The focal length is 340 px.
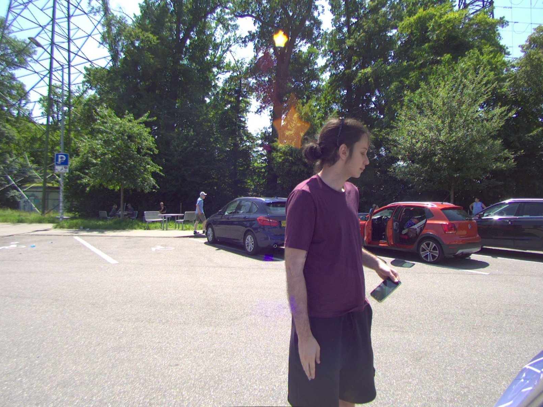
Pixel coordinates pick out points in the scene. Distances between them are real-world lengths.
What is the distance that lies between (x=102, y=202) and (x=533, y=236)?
98.9ft

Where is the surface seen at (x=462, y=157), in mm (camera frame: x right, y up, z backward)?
(8975, 2108, -16051)

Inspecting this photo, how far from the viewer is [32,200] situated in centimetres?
3723

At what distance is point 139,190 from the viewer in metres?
19.5

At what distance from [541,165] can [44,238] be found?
91.7ft

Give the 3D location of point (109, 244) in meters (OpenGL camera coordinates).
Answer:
(-5.38, -1.29, -11.10)

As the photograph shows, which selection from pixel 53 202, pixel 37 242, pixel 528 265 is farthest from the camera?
pixel 53 202

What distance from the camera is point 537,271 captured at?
7319mm

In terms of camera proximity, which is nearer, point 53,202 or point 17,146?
point 53,202

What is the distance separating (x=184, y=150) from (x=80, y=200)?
1210 cm

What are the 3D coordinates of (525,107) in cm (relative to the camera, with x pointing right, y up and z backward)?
(1573, 573, -2109)

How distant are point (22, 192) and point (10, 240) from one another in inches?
1275

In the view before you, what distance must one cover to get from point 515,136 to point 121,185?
2294cm

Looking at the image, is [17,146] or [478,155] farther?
[17,146]

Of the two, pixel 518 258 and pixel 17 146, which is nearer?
pixel 518 258

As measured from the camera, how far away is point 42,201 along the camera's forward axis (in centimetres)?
3159

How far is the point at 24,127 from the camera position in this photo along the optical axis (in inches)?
2072

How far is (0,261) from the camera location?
7.86 metres

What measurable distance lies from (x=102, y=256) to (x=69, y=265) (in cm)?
113

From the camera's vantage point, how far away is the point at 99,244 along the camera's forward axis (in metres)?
11.0

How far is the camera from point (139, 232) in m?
14.8

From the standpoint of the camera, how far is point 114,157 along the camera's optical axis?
17.8 m

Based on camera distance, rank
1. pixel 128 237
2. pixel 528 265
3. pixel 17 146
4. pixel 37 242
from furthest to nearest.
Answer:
pixel 17 146
pixel 128 237
pixel 37 242
pixel 528 265
